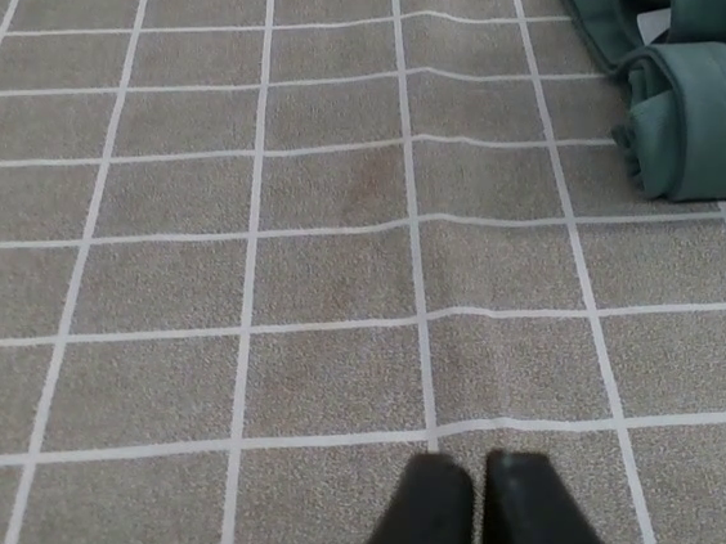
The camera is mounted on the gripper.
<question>How long would a straight line from the point at <278, 439> to the point at <166, 349> be in centimetres?</question>
<answer>4.4</answer>
<question>From the camera, how far is the point at <473, 377> in centimetres?</question>
<answer>29.7</answer>
<question>Distance of the point at <166, 349> from the lens in centimetres?</question>
<answer>31.2</answer>
<question>Estimate the distance from the camera to the point at <106, 525>. (in centimetres)</question>
<answer>27.2</answer>
